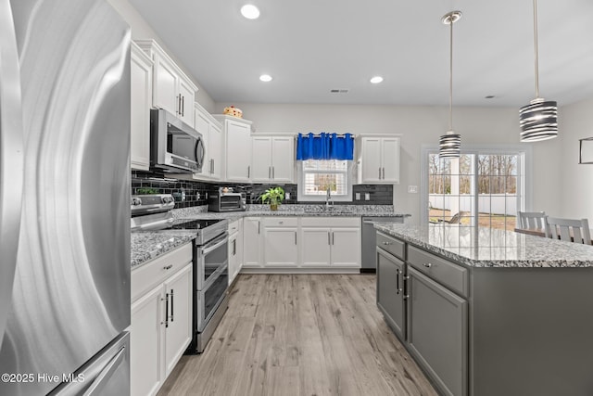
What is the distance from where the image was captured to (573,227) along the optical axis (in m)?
2.83

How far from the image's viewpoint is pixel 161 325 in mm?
1561

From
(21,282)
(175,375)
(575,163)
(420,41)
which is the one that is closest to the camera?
(21,282)

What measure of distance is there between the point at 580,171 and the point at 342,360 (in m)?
5.33

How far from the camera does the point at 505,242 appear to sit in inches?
70.9

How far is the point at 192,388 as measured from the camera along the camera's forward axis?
5.80ft

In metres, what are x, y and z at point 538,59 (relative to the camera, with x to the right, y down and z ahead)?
(2.78, -1.58, 3.32)

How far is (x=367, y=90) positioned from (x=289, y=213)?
2161mm

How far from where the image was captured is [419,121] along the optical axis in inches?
197

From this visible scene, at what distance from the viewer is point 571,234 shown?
3.13m

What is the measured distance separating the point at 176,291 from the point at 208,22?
232cm

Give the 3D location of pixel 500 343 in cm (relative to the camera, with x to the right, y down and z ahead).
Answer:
(94, 67, 133)

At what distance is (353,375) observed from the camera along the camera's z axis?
1901 millimetres

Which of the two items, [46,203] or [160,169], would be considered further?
[160,169]

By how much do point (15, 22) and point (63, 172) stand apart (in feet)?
0.90

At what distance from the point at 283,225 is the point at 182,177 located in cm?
167

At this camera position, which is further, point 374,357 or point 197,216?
point 197,216

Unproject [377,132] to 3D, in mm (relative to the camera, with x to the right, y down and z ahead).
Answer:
(1398, -1134, 4988)

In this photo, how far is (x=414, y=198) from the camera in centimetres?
500

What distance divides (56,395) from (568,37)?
438 centimetres

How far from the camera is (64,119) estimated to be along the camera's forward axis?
619 mm

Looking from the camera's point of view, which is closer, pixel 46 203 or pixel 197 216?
pixel 46 203

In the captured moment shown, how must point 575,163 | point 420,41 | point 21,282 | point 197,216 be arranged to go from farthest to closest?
point 575,163
point 197,216
point 420,41
point 21,282
